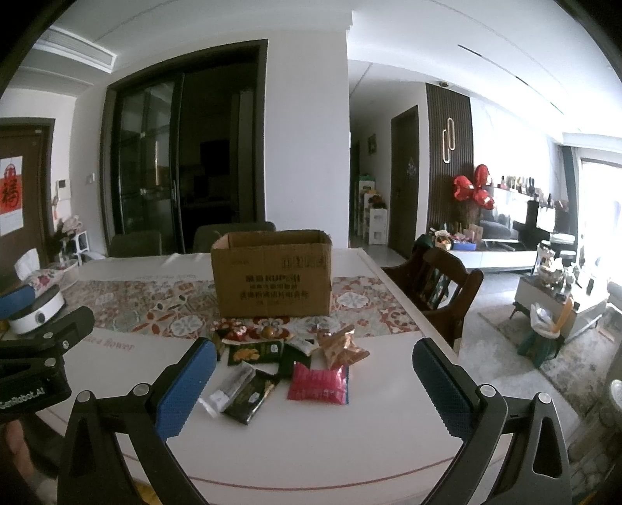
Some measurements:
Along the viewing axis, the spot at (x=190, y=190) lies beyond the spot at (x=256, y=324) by 1.21 m.
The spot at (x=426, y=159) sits 2.37 m from the camera.
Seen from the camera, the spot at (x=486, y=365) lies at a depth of 1.18 m.
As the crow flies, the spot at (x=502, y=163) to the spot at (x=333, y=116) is 2.56 m.
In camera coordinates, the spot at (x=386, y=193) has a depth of 3.75 m.
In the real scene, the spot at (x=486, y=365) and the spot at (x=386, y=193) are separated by 3.19 m, point to point.
